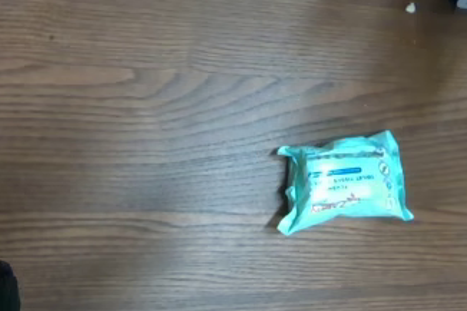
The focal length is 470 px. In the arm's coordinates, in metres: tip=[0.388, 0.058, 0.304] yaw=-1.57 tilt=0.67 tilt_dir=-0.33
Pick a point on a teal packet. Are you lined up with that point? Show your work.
Teal packet: pixel (347, 182)
Going straight down, the gripper lands at: (161, 225)
Gap right in the picture: about 0.150 m
Gap up in the picture: about 0.037 m
Picture right, in the arm's axes = (cos(yaw), sin(yaw)) = (cos(-1.57), sin(-1.57)) = (0.001, -1.000)
Picture up, in the arm's axes = (-sin(yaw), cos(yaw)) = (1.000, 0.001)
Move = gap right * picture right + gap up * picture up = 0.150 * (0.001, -1.000) + 0.037 * (1.000, 0.001) = (0.037, -0.150) m
New position = tip + move = (0.388, 0.058) + (0.037, -0.150) = (0.425, -0.092) m
Length of the move = sqrt(0.037^2 + (-0.150)^2) = 0.154 m
Lined up (within 0.02 m)? 0.154 >= 0.02, so no
